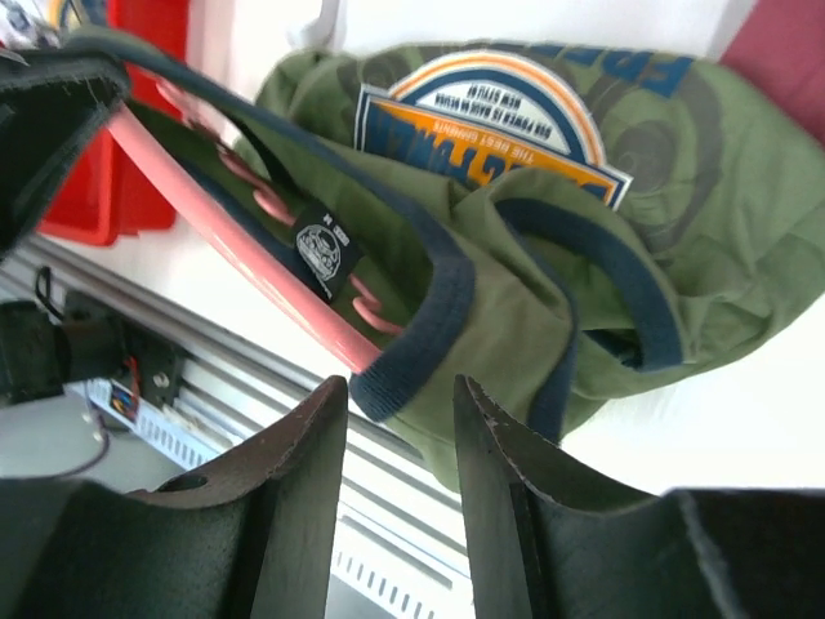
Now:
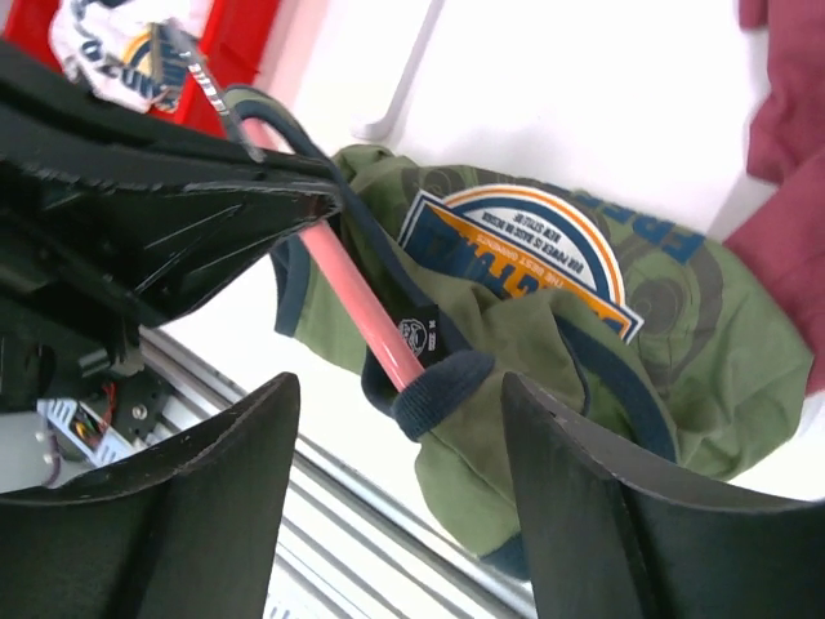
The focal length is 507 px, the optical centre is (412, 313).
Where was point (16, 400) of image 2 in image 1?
[37, 386]
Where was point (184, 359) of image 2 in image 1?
[190, 321]
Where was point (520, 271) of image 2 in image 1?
[482, 153]
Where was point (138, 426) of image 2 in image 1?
[163, 393]
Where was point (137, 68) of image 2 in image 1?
[64, 29]
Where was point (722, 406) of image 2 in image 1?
[738, 261]
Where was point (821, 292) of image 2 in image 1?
out of view
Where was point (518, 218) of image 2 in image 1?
[472, 91]
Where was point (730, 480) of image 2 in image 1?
[765, 345]
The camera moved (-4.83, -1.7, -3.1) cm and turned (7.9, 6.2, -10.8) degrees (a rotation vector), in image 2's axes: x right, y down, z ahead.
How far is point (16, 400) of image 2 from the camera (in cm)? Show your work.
Match in image 1: (37, 386)
Lens distortion: small
With the camera's turn undone = (37, 386) rotated by (-7.9, -6.2, 10.8) degrees = (-80, 383)
Disparity in x = -80 − 16 = -96 px
Pixels from centre = -80 − 412 = -492 px
Depth = (focal length × move right − pixels from centre × move ahead) ÷ disparity = (507 × (-4.83) − (-492) × (-3.1)) ÷ (-96) = (-2448.81 − 1525.2) ÷ (-96) = -3974.01 ÷ (-96) = 41.4 cm
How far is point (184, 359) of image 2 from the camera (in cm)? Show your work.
Match in image 1: (190, 321)
Lens distortion: small
With the camera's turn undone = (190, 321) rotated by (-7.9, -6.2, 10.8) degrees = (116, 344)
Disparity in x = 116 − 184 = -68 px
Pixels from centre = 116 − 412 = -296 px
Depth = (focal length × move right − pixels from centre × move ahead) ÷ disparity = (507 × (-4.83) − (-296) × (-3.1)) ÷ (-68) = (-2448.81 − 917.6) ÷ (-68) = -3366.41 ÷ (-68) = 49.5 cm
